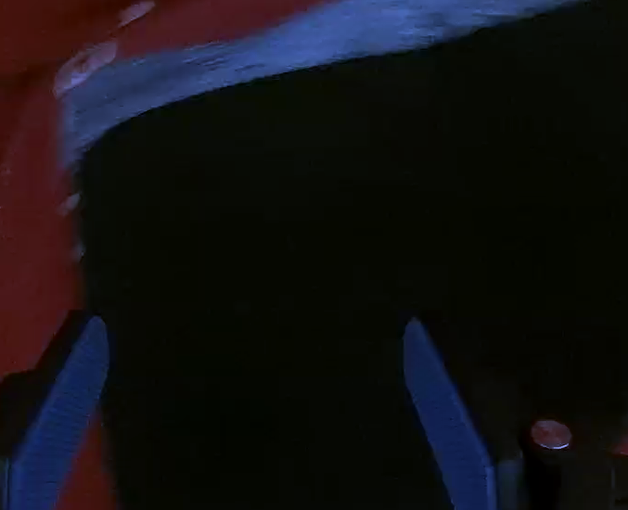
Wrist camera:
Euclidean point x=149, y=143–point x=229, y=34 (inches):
3.1
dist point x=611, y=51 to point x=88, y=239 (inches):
11.3
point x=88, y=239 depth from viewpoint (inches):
10.0
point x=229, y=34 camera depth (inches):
11.6
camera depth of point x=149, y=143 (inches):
10.5
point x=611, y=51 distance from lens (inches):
10.5
